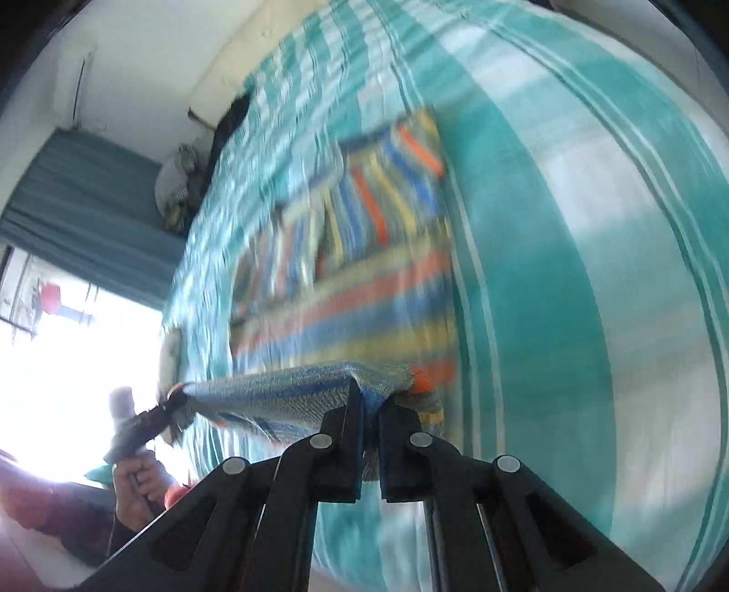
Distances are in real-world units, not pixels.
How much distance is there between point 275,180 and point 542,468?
589 mm

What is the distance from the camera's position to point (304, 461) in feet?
0.22

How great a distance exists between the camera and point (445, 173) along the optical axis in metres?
0.23

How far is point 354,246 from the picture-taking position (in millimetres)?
277

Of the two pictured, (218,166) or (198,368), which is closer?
(198,368)

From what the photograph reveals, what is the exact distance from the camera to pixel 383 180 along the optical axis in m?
0.27

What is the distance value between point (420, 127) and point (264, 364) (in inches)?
13.28

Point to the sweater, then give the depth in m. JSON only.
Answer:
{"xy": [356, 254], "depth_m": 0.273}

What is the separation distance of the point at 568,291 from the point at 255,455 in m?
0.37

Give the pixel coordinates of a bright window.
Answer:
(68, 364)

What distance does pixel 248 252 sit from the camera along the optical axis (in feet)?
1.61

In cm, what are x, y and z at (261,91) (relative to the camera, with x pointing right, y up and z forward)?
(-55.7, 115.6, 104.0)

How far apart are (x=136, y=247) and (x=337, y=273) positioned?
219.5 centimetres

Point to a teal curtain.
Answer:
(82, 205)

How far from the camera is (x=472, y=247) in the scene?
19.3 cm

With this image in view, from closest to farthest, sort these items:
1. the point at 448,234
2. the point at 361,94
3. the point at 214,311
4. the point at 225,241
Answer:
the point at 448,234 < the point at 361,94 < the point at 214,311 < the point at 225,241

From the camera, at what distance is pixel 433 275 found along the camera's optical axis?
0.21 m

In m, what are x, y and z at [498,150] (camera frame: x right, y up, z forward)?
(0.109, 0.136, 0.186)

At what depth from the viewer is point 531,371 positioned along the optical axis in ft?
0.47

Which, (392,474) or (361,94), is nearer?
(392,474)
